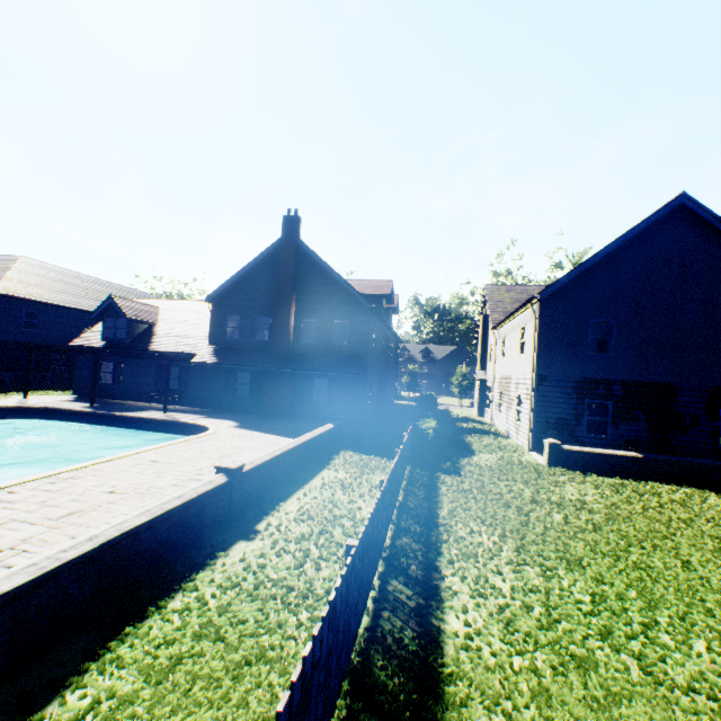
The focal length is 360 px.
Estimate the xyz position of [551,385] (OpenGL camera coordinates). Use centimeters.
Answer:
(841, -112, -1588)

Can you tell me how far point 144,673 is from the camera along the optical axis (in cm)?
350

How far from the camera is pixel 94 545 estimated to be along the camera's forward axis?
4.21 meters

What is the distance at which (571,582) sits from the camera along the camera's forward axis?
5621 mm

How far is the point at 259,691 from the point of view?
3336 millimetres

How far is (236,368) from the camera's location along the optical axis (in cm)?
2261

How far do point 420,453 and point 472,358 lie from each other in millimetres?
63652

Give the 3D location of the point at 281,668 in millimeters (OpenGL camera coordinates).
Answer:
(-794, -3080, -3604)

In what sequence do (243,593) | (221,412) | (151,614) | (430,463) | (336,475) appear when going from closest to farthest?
(151,614)
(243,593)
(336,475)
(430,463)
(221,412)

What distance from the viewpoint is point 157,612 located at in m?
4.31

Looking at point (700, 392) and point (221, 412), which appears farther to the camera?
point (221, 412)

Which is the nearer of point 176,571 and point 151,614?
point 151,614

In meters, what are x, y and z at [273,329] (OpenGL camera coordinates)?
(-5.39, 1.91, -22.27)

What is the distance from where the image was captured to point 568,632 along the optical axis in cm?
447

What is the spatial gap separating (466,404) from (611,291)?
166 feet

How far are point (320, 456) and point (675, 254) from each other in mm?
16839

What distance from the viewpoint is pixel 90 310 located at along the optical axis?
33781 mm

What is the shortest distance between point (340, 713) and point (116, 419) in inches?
762

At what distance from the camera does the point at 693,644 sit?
4480 mm

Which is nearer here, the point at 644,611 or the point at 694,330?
the point at 644,611

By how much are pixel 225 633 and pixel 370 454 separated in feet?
32.2

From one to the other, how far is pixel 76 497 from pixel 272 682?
6.49 m

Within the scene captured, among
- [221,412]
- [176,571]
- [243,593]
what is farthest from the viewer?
[221,412]
